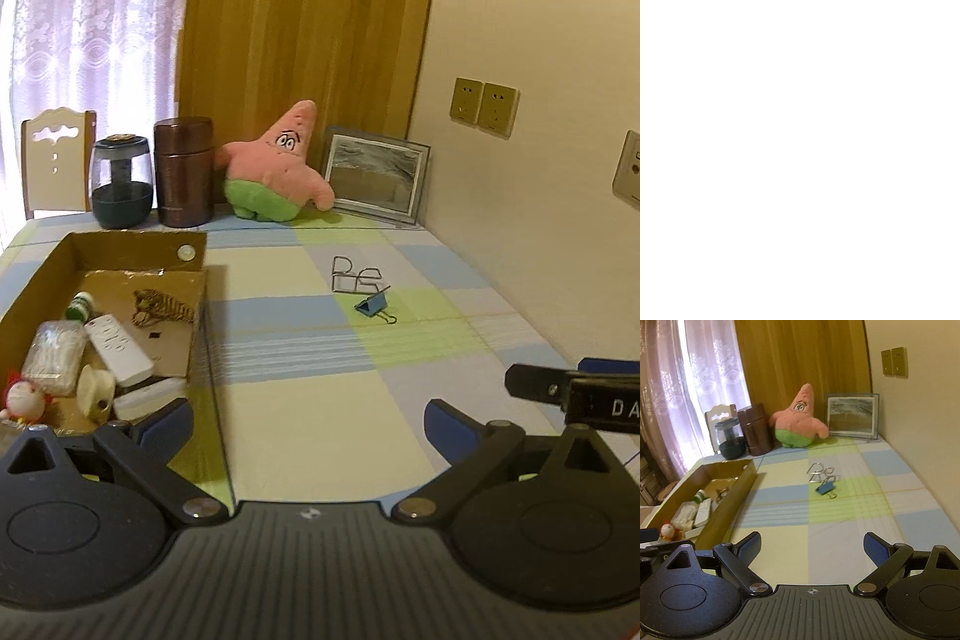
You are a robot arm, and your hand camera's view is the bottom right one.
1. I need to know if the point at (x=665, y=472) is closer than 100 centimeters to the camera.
no
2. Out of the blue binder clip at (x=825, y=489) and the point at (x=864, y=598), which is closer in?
I'd say the point at (x=864, y=598).
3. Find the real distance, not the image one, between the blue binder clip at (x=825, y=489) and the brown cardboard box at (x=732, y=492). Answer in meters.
My estimate is 0.227 meters.
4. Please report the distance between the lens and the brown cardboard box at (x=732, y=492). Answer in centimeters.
Roughly 42.8 centimeters.
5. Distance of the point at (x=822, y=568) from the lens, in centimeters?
Somewhere near 27.2 centimeters.
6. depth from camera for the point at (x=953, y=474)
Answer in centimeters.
Looks like 26.4 centimeters.
